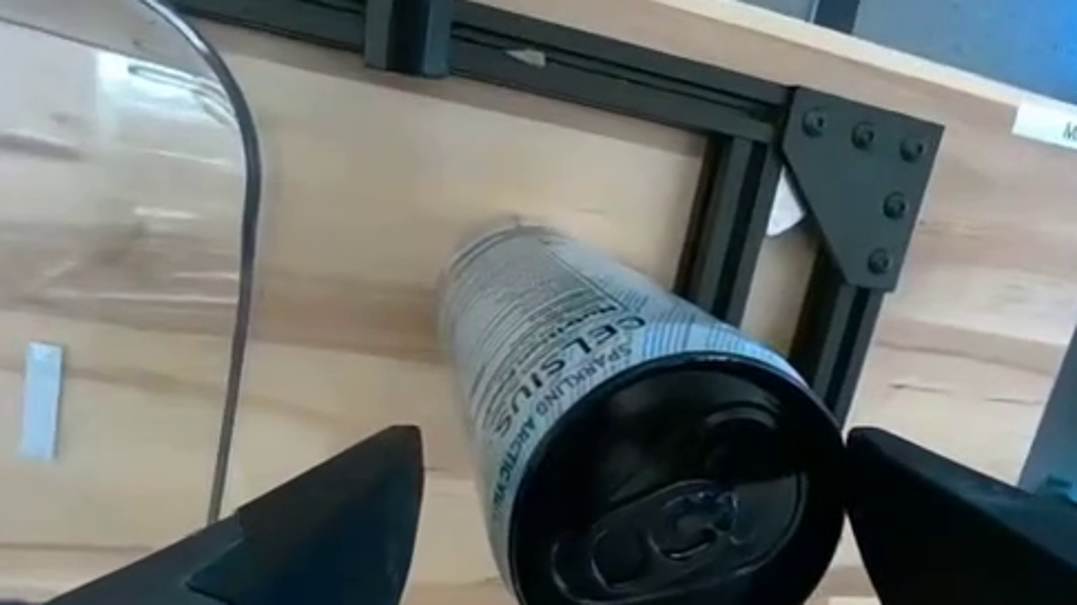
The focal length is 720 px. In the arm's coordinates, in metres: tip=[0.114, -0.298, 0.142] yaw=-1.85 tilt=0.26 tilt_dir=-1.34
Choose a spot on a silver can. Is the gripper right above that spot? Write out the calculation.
Silver can: pixel (623, 455)
Going straight down, the gripper lands at: (636, 457)
Offset right in the picture ≈ -0.004 m
Offset up in the picture ≈ 0.003 m
Picture right, in the arm's axes = (cos(yaw), sin(yaw)) = (cos(-1.85), sin(-1.85)) = (-0.276, -0.961)
Picture up, in the arm's axes = (-sin(yaw), cos(yaw)) = (0.961, -0.276)
Move = offset right × picture right + offset up × picture up = -0.004 × (-0.276, -0.961) + 0.003 × (0.961, -0.276) = (0.004, 0.003) m
Target = tip + move = (0.114, -0.298) + (0.004, 0.003) = (0.118, -0.295) m
Distance to move = √(0.004² + 0.003²) = 0.005 m
Lined up (within 0.02 m)? 0.005 < 0.02, so yes
